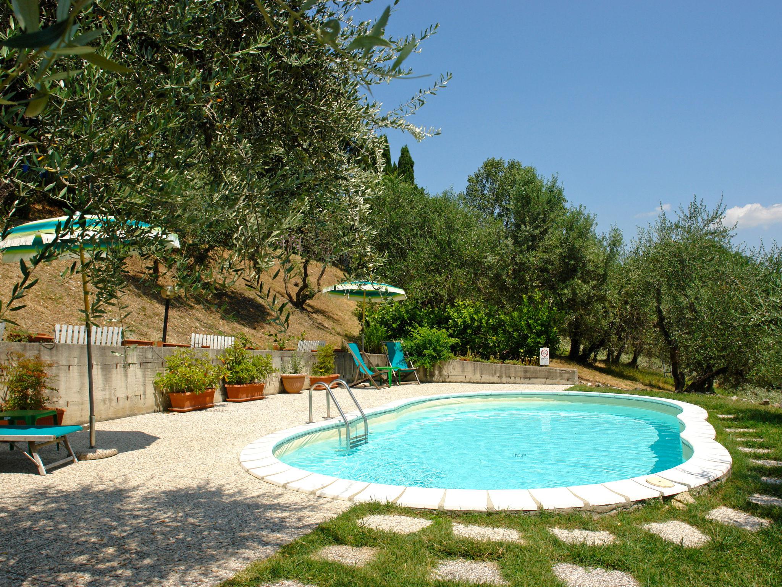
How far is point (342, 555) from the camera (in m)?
2.869
